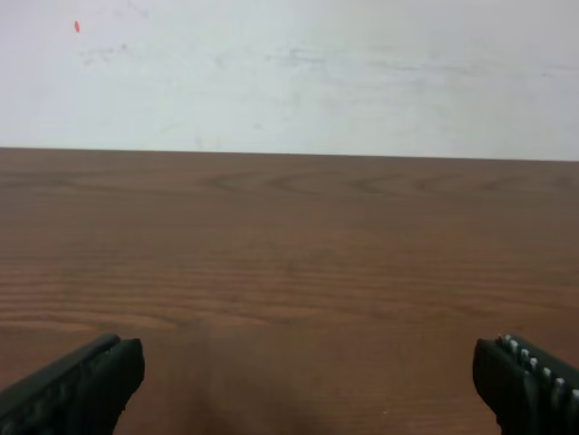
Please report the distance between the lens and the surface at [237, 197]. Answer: 49.3 centimeters
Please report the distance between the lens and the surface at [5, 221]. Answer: 42.6 centimeters
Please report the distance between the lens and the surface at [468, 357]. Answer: 29.9 centimeters
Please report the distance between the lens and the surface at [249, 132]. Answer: 59.6 centimeters
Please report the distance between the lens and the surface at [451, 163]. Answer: 62.1 centimeters
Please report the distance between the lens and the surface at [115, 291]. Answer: 34.6 centimeters
